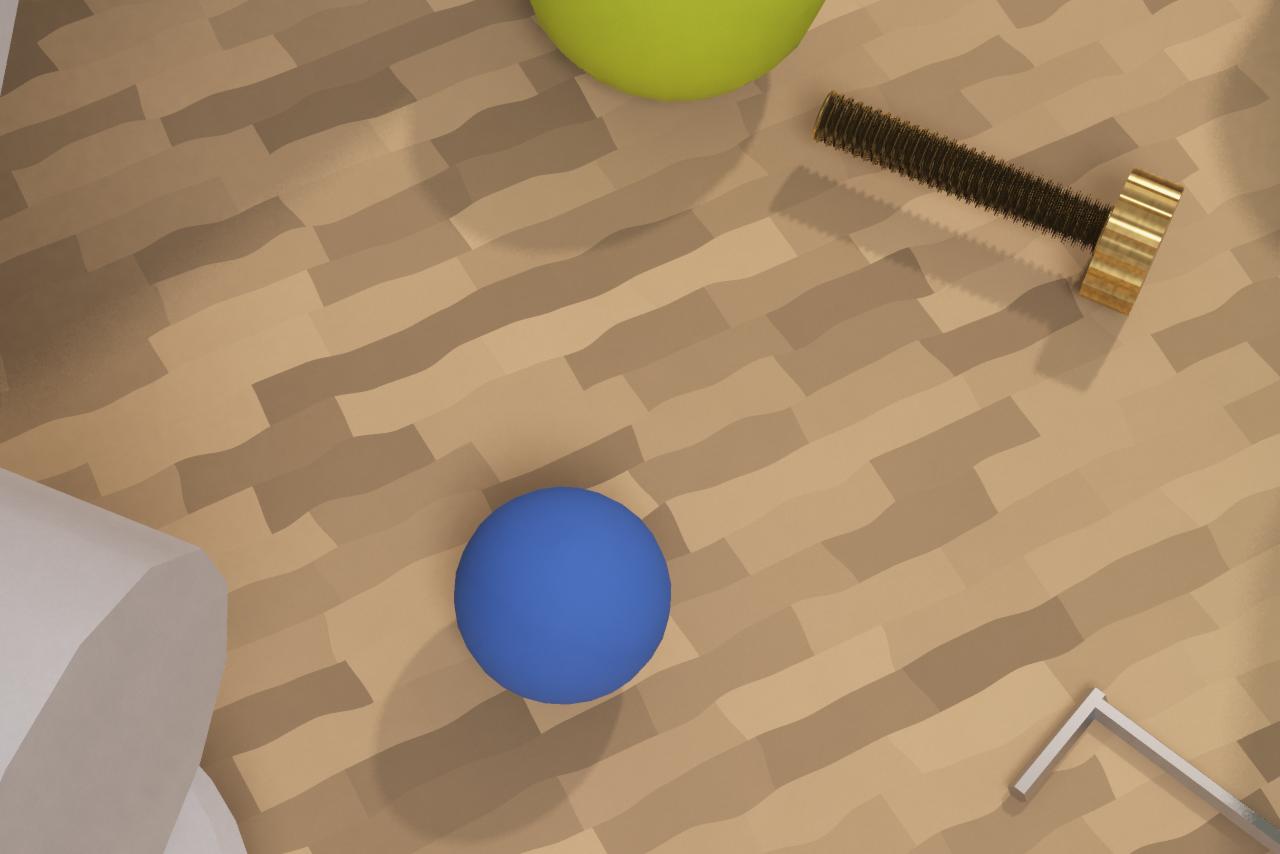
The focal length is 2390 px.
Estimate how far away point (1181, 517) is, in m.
0.477
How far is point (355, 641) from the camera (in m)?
0.454
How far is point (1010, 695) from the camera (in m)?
0.455
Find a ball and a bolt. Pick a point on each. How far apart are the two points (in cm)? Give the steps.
Ball: at (562, 595), depth ≈ 41.9 cm
Bolt: at (1017, 195), depth ≈ 49.4 cm
Gap across the image ≈ 12.0 cm
Depth gap = 49.4 - 41.9 = 7.5 cm
Distance = √(gap across the image² + depth gap²) = √(12.0² + 7.5²) = 14.2 cm
